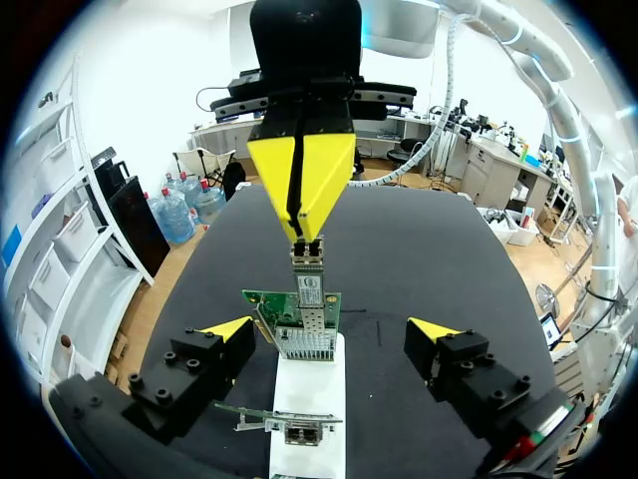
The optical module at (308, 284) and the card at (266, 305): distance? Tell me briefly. 42 millimetres or so.
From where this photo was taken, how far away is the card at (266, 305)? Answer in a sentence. I'd estimate 136 millimetres.
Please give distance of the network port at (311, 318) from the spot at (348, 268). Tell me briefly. Close to 205 millimetres.
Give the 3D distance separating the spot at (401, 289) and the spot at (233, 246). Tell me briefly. Estimated: 312 millimetres.
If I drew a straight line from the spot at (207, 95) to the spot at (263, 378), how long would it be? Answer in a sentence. They're about 3111 millimetres apart.
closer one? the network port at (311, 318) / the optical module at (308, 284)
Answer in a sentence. That would be the optical module.
